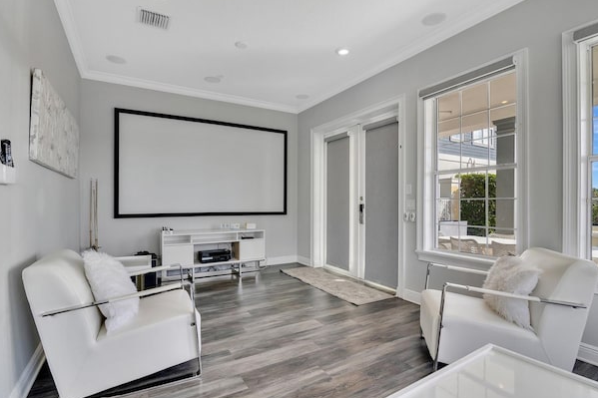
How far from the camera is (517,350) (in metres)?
1.94

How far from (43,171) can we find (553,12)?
4169mm

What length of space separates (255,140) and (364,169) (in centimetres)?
202

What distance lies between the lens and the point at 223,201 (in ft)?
16.7

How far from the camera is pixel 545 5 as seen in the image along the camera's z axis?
246 centimetres

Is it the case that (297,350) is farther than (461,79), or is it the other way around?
(461,79)

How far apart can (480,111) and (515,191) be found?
0.86 metres

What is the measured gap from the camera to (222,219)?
16.7ft

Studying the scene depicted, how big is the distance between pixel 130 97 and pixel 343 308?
4.12 m

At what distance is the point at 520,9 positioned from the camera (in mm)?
2620

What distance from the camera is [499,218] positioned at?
2857 mm

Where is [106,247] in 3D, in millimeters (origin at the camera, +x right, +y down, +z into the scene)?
(-2671, 679, 4245)

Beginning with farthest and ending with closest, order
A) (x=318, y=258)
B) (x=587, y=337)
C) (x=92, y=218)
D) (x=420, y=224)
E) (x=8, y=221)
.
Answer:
(x=318, y=258)
(x=92, y=218)
(x=420, y=224)
(x=587, y=337)
(x=8, y=221)

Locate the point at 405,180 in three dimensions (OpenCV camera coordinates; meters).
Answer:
(1.27, -0.23, 3.66)

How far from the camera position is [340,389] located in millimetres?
1937

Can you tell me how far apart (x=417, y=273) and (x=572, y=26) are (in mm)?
2556

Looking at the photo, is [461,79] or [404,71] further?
[404,71]

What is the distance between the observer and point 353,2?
2.76m

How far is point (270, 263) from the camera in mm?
5533

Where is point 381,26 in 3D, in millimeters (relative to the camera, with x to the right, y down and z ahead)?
(844, -1757, 3139)

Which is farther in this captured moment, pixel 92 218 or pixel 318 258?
pixel 318 258

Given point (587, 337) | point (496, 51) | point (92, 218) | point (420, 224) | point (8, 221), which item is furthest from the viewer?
point (92, 218)

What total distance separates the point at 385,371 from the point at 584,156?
7.06 feet
